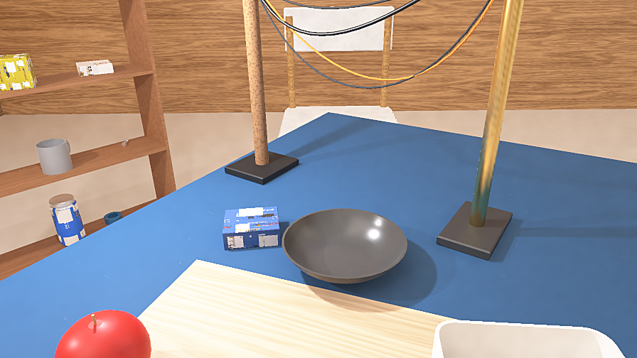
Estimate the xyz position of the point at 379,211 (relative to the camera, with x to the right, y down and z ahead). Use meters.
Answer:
(0.100, 0.053, 0.714)

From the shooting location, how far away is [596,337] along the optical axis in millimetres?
402

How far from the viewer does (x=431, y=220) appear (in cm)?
68.6

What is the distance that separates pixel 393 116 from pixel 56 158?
3.743 ft

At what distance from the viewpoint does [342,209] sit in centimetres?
64.6

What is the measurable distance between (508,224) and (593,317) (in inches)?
7.65

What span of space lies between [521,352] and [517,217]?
1.022 feet

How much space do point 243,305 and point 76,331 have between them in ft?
0.595

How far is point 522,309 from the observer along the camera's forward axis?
0.507m

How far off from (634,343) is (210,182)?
665 millimetres

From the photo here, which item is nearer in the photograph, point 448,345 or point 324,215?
point 448,345

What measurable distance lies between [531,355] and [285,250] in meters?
0.291

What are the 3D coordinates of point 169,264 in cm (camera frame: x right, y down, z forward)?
(-20.1, 11.5, 59.2)

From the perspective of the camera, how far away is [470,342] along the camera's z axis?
0.424 meters

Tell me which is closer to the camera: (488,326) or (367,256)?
(488,326)

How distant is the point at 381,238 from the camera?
24.13 inches

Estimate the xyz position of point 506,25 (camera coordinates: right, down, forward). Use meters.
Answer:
(0.223, -0.183, 0.521)

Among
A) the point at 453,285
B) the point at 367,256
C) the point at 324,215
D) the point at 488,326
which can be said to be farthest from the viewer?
the point at 324,215

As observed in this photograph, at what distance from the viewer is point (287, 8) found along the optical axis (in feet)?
5.476

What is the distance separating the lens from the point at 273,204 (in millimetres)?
738

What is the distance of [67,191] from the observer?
85.73 inches

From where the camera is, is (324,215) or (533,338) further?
(324,215)

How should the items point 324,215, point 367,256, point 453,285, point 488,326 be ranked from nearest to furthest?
point 488,326
point 453,285
point 367,256
point 324,215
